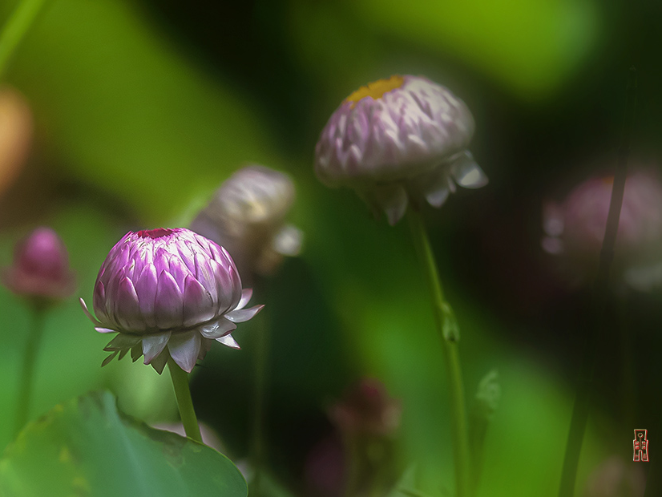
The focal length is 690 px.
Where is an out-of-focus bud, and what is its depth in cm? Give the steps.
Pixel: (398, 144)
Edges: (316, 147), (470, 139)
Apparent span = √((470 - 316)² + (147 - 139)²) = 154 px
True span ≈ 3.1 cm
Depth = focal length · true span / apparent span = 690 · 3.1 / 154 = 13.9 cm
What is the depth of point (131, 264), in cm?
11.8
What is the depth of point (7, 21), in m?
0.17
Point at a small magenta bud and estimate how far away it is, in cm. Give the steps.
Pixel: (40, 268)
Edges: (38, 228), (43, 300)
Apparent span = √((43 - 38)² + (300 - 228)²) = 72 px
True span ≈ 1.8 cm
Depth = focal length · true span / apparent span = 690 · 1.8 / 72 = 17.2 cm
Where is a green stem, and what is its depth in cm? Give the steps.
Pixel: (28, 367)
Edges: (15, 433), (38, 306)
Apparent span = √((38 - 15)² + (433 - 306)²) = 129 px
True span ≈ 3.2 cm
Depth = focal length · true span / apparent span = 690 · 3.2 / 129 = 17.1 cm
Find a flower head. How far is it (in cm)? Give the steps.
Pixel: (169, 297)
Edges: (80, 299), (262, 305)
Apparent span = √((262 - 80)² + (305 - 299)²) = 182 px
True span ≈ 3.2 cm
Depth = focal length · true span / apparent span = 690 · 3.2 / 182 = 12.1 cm
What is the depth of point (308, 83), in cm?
18.4
